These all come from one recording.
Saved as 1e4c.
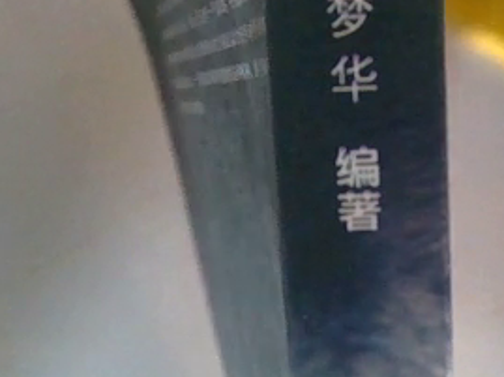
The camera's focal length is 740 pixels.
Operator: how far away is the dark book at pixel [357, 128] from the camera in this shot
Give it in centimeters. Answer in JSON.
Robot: {"estimate_cm": 5.3}
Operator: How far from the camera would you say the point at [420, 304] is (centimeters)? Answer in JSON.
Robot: {"estimate_cm": 5.4}
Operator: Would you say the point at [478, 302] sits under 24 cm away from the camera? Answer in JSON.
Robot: {"estimate": false}
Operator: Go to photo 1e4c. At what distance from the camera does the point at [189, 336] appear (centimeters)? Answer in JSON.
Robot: {"estimate_cm": 25.2}
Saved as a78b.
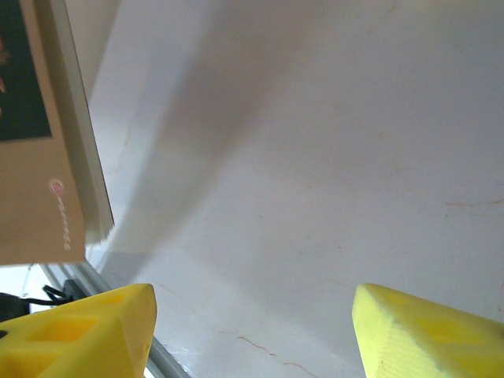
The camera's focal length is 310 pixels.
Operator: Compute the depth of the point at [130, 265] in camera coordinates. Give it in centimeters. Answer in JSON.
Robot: {"estimate_cm": 39.6}
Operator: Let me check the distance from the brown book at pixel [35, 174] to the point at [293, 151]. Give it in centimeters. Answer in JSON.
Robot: {"estimate_cm": 18.2}
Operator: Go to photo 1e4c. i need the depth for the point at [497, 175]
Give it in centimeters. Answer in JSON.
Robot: {"estimate_cm": 35.5}
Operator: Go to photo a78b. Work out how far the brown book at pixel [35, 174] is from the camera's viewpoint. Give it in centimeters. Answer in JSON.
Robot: {"estimate_cm": 15.3}
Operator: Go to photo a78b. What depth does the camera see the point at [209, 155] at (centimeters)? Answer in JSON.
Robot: {"estimate_cm": 33.3}
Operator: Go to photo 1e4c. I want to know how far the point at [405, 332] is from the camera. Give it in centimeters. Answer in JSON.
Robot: {"estimate_cm": 5.4}
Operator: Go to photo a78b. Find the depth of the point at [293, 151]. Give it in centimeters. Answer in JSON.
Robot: {"estimate_cm": 26.2}
